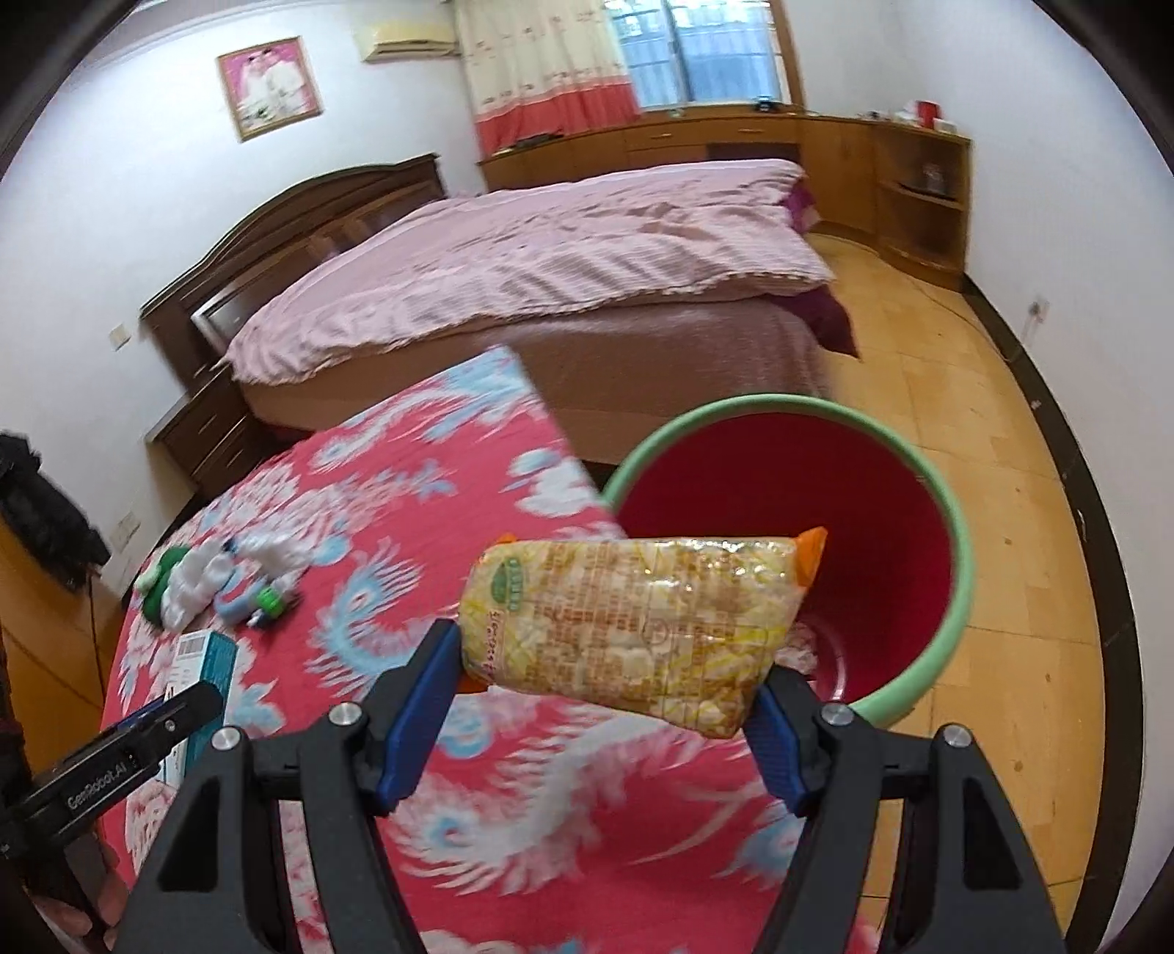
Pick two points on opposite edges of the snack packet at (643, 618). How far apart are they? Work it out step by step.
Real size ~ 4.0 cm
Opposite edges: (640, 540), (648, 714)
Size in the image = sqrt((648 - 640)**2 + (714 - 540)**2) = 174 px
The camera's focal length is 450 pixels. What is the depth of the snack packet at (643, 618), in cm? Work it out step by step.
Distance = focal length * real size / size in the image = 450 * 4.0 / 174 = 10.3 cm
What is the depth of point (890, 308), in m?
1.380
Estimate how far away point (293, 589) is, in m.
0.248
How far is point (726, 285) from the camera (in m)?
0.578
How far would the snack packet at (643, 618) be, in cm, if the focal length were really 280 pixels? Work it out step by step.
Distance = focal length * real size / size in the image = 280 * 4.0 / 174 = 6.4 cm
